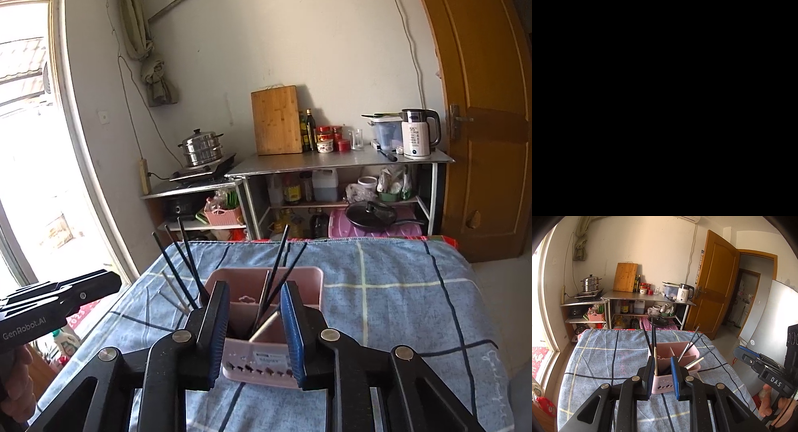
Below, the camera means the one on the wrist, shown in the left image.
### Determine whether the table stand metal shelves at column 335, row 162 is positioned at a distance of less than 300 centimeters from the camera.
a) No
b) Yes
b) Yes

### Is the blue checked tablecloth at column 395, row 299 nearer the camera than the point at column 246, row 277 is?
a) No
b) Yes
a) No

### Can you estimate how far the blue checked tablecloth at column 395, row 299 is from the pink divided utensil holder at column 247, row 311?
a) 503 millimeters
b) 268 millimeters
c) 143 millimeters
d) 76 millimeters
b) 268 millimeters

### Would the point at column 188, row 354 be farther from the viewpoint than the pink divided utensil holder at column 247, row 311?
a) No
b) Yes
a) No

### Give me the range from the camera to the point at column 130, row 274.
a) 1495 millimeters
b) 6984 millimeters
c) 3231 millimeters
a) 1495 millimeters

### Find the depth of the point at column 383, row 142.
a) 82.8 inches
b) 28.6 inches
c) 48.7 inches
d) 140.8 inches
c) 48.7 inches

